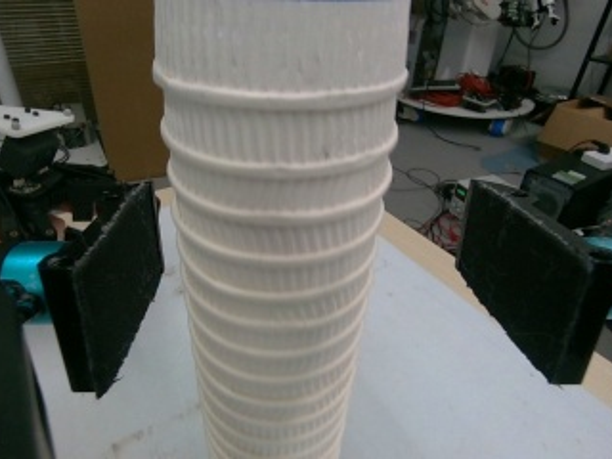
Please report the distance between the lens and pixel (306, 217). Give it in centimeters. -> 12 centimeters
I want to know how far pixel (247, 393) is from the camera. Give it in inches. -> 6 inches
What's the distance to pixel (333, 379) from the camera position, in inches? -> 7 inches
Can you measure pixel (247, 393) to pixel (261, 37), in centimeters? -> 13 centimeters
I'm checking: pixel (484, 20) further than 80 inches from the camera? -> yes
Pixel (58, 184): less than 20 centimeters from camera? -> no
